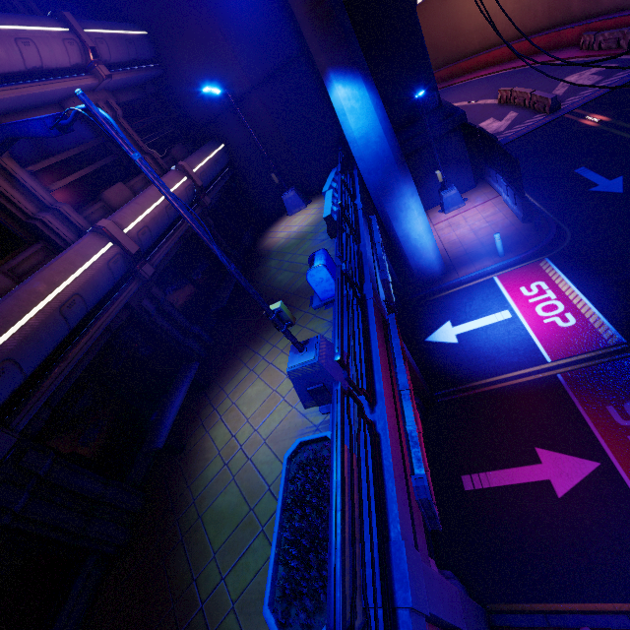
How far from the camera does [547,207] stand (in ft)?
44.2

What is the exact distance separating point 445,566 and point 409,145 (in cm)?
1669

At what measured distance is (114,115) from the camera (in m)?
10.7

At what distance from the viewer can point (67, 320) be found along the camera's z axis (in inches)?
252

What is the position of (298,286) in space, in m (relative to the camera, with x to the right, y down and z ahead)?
(-0.53, -0.92, 10.35)

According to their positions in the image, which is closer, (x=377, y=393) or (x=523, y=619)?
(x=377, y=393)

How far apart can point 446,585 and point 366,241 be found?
7.93 m

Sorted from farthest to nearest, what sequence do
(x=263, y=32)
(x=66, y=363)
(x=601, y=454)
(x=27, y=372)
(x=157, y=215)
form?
(x=263, y=32), (x=157, y=215), (x=601, y=454), (x=66, y=363), (x=27, y=372)

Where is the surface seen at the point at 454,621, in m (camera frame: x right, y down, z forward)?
(1.93, 4.25, 4.37)

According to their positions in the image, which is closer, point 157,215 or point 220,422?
point 220,422

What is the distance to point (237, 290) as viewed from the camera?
42.2 ft

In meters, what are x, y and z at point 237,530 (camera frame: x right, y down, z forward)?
(-1.32, 3.68, 5.38)

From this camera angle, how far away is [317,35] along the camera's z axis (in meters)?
10.8

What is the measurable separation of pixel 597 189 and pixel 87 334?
1820 cm

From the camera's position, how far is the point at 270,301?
35.1 feet

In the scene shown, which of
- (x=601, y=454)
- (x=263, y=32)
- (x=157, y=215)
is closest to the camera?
(x=601, y=454)

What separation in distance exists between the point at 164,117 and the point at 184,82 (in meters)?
1.74

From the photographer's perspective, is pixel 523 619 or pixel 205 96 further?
pixel 205 96

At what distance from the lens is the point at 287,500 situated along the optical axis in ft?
13.5

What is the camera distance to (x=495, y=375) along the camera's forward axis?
31.5ft

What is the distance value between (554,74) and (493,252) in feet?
65.0

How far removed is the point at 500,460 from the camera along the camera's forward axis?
316 inches

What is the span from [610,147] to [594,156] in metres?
0.69
